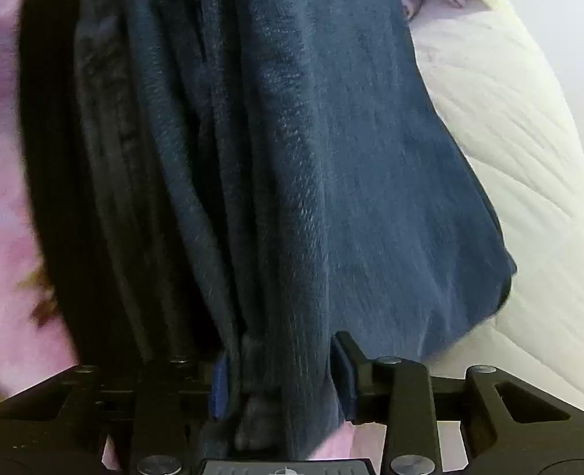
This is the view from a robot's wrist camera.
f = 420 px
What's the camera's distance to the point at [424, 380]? 87 millimetres.
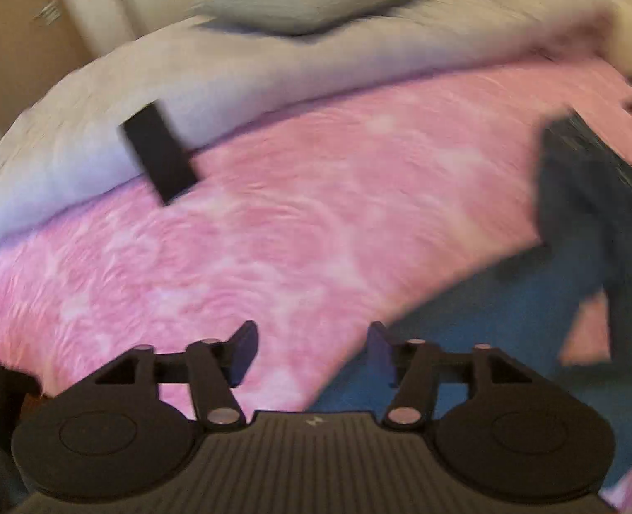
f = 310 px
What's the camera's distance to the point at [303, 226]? 344 millimetres.
